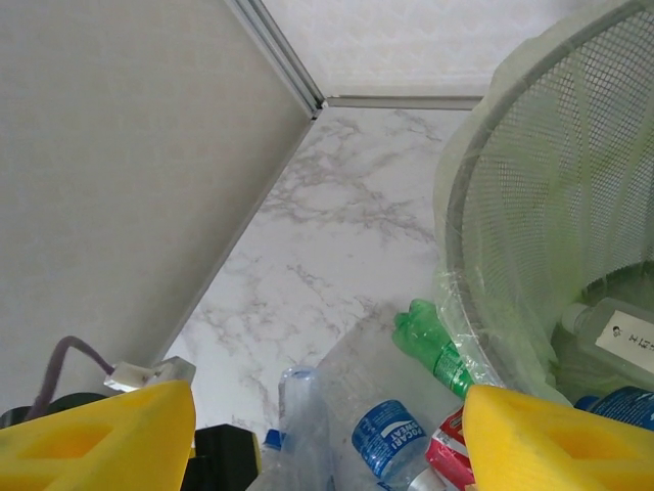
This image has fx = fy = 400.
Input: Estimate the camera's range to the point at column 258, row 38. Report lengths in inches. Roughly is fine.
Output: around 29 in
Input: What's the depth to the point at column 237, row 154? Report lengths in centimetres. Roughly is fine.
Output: around 78 cm
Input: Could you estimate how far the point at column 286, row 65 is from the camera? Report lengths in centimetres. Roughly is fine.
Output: around 78 cm
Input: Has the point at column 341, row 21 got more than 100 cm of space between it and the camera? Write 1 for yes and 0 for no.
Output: 0
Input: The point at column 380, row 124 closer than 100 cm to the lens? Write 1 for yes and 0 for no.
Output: 1
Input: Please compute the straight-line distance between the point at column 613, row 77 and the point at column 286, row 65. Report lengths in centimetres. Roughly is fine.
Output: around 66 cm
